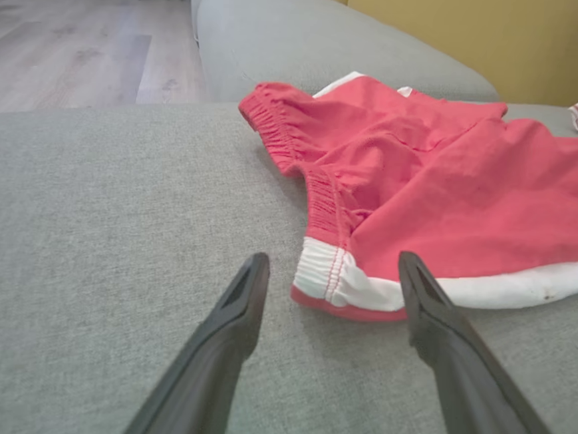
Input: what is distance of the point at column 557, row 150 to the camera
Measure in cm.
Output: 23.2
Input: The point at column 456, row 363 or the point at column 443, row 77: which one is nearer the camera?
Output: point at column 456, row 363
Input: Distance from the point at column 271, row 229 to the point at column 443, row 77 in cm?
Output: 60.0
Input: Which one's nearer, the point at column 269, row 363 or the point at column 148, row 17?
Output: point at column 269, row 363
Input: So how far away from us is the point at column 228, row 173 in this picture in cm?
Output: 22.7
Input: Range to the point at column 271, row 229 in cm?
Output: 18.5
